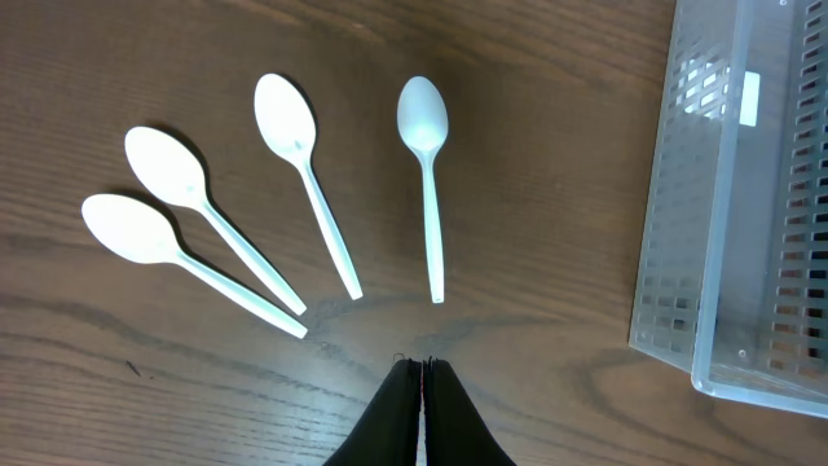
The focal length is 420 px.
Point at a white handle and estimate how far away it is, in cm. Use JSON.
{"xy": [246, 298], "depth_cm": 29.2}
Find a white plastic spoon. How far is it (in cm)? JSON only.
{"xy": [164, 163], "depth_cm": 29.1}
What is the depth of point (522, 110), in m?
0.323
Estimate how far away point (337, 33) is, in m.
0.316
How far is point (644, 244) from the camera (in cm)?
31.6
